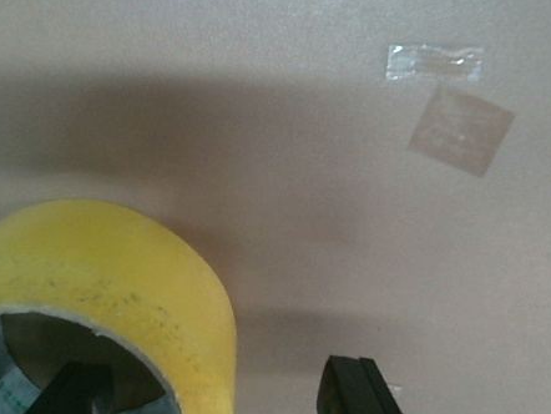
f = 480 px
The point at (55, 356) has a depth from the camera of 18.4 cm.
The point at (316, 127) has a depth from the camera of 16.4 cm.
The point at (82, 122) has a depth from the camera of 15.8 cm.
The point at (421, 18) has a depth from the camera of 15.5 cm.
